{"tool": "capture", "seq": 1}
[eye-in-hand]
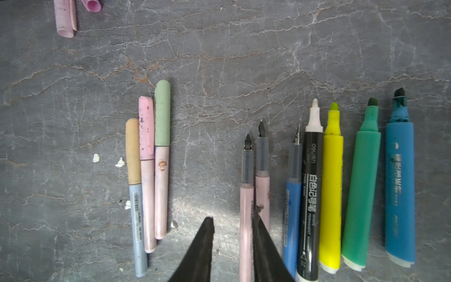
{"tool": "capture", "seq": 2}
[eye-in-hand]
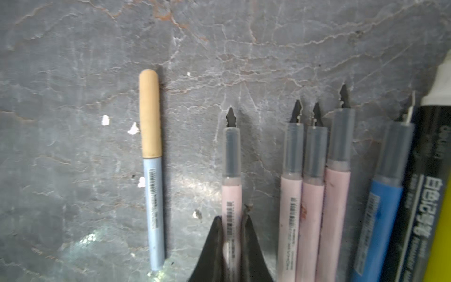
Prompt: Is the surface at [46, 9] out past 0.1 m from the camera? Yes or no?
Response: Yes.

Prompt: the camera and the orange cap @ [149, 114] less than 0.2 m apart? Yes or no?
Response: Yes.

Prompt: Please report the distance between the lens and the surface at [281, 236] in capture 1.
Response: Approximately 0.138 m.

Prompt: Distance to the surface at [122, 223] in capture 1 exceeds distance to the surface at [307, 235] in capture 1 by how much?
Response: Approximately 0.038 m.

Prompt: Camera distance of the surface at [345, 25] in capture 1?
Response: Approximately 0.141 m.

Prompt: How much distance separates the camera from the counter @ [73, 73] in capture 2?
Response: Approximately 0.143 m.

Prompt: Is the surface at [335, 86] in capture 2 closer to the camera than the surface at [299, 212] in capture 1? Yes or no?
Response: Yes.

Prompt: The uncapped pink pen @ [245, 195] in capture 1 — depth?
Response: Approximately 0.133 m.

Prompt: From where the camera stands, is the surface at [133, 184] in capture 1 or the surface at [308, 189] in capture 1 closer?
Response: The surface at [308, 189] in capture 1.

